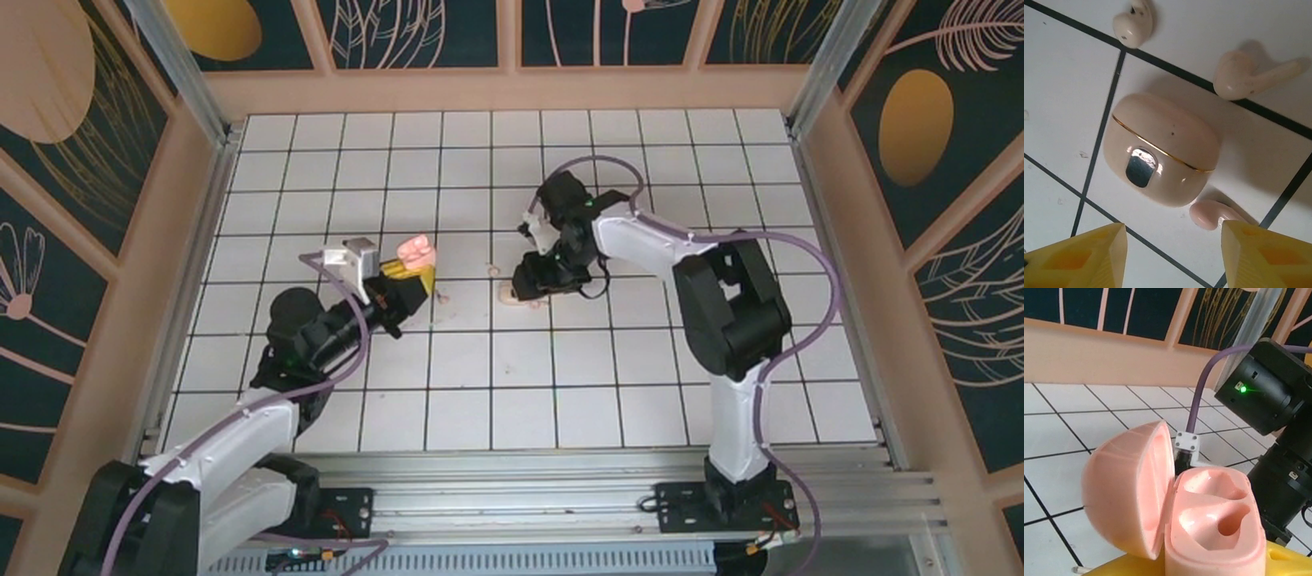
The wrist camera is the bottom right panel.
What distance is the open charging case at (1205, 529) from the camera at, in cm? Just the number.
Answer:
7.2
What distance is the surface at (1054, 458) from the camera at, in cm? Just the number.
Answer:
43.9
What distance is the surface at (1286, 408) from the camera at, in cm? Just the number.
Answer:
25.6
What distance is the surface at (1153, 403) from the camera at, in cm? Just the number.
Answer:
70.1
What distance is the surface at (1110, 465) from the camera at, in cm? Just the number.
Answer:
6.6
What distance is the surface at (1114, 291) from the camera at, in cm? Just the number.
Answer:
58.9
